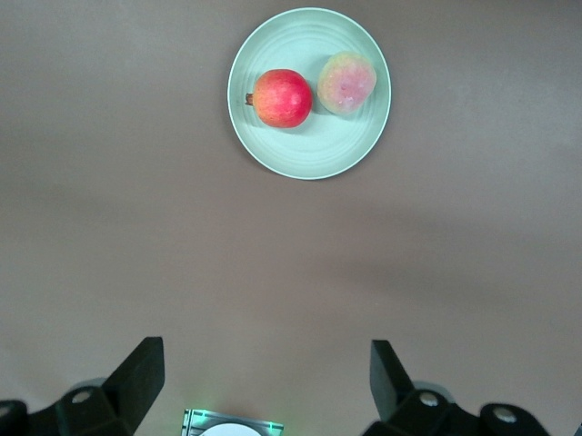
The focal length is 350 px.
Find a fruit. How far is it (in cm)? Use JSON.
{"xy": [282, 100], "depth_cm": 43.0}
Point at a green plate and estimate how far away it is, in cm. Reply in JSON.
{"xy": [297, 40], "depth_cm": 48.1}
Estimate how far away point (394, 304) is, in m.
0.605
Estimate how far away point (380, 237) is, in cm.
57.0
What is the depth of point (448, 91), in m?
0.505
